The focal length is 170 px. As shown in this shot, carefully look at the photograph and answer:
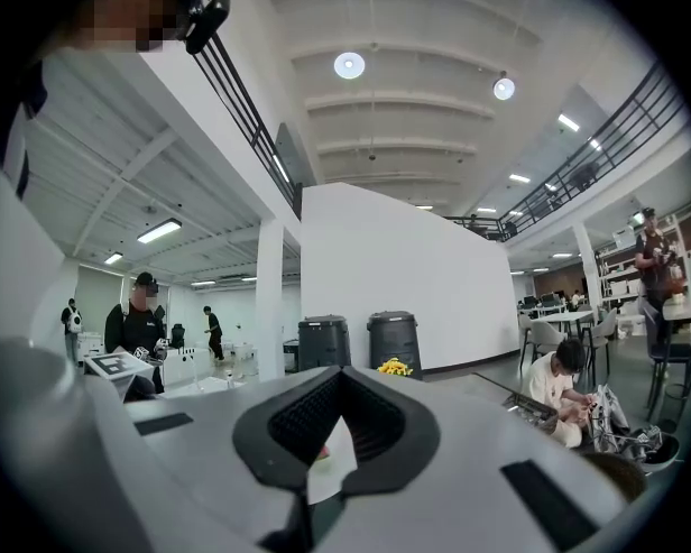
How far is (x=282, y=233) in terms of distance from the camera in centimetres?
212.7

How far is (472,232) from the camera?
105.27 inches

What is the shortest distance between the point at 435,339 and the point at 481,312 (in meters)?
0.965

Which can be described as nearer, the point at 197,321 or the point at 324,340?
the point at 324,340

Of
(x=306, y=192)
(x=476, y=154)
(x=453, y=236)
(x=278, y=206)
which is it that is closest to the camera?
(x=278, y=206)

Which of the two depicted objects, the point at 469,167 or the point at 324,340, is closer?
the point at 324,340

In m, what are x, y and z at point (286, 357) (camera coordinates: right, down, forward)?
(-1.266, 1.733, 3.311)

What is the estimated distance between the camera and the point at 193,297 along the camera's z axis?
4.862 m

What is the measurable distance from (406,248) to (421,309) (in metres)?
1.005

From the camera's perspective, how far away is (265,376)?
157.6cm

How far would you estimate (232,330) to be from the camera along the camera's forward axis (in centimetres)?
468.9

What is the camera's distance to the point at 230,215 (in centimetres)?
212.3

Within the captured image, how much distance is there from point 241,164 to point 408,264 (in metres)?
2.545

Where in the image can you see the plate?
(335, 466)

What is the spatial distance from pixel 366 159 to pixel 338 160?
92.1cm

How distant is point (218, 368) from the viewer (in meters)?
3.397

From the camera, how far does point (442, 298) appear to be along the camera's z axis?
2.481m

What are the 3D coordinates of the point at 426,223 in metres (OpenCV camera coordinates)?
(1.429, -0.933, 2.758)
